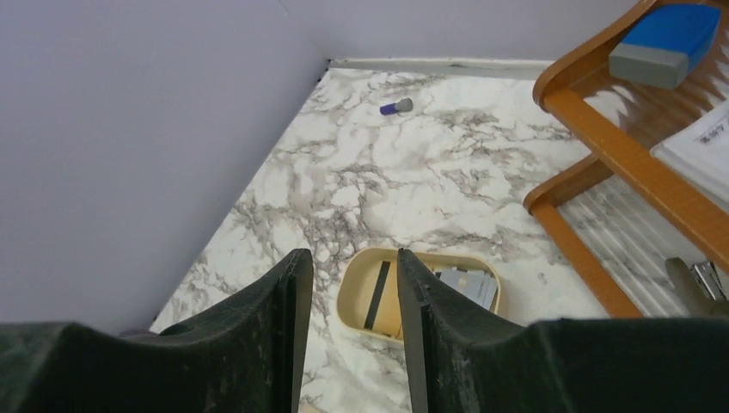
**Question:** Dragging the mouse pointer from the whitish card at <470, 286> to the blue block at <666, 34> in this image, which way would it move, left or right?
**Answer:** right

**Question:** If the two objects switched spots, which would shift right in the camera's view, the whitish card at <470, 286> or the blue block at <666, 34>?
**Answer:** the whitish card

**Question:** If an editor dragged the two together until they overlapped, respecting occlusion by depth, which of the blue block at <666, 34> or the whitish card at <470, 286> would get covered?
**Answer:** the whitish card

